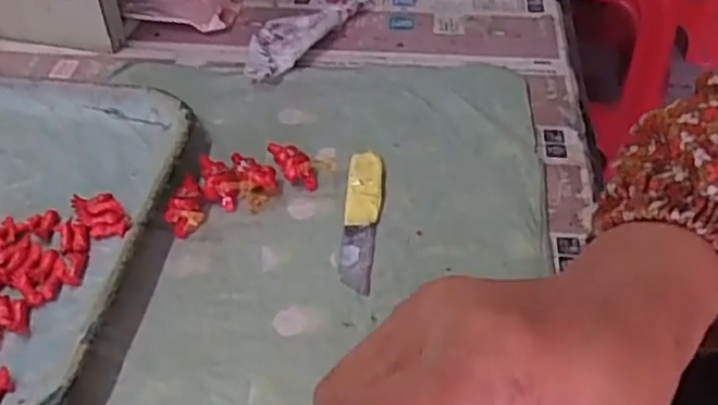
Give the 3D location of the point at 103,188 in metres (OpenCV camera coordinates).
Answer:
(-0.155, -0.008, 0.444)

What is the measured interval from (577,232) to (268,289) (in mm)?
178

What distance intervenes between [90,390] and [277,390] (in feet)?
0.296

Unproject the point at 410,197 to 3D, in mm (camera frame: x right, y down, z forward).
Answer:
(31, -3, 439)

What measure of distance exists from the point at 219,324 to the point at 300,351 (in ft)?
0.152

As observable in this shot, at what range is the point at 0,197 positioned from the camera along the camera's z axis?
0.438 m

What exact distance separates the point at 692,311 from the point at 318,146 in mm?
271

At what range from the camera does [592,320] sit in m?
0.219

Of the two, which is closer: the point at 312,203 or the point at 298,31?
the point at 312,203

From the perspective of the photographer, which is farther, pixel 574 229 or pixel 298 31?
pixel 298 31

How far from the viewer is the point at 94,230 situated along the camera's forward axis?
411 millimetres

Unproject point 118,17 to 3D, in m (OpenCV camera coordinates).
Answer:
(-0.173, -0.132, 0.530)

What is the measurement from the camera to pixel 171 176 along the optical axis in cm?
43.5

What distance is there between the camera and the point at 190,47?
552 millimetres

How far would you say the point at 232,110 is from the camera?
0.484 m

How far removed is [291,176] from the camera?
0.443 m

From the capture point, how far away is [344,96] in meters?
0.505

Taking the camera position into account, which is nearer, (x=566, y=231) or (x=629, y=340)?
(x=629, y=340)

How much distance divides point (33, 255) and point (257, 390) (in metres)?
0.150

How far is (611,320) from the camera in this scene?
0.735 ft

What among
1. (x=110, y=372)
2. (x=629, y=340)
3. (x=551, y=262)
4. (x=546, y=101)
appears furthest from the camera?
(x=546, y=101)

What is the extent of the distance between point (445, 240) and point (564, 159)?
4.10 inches

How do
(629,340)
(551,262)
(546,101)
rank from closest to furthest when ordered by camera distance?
(629,340) → (551,262) → (546,101)
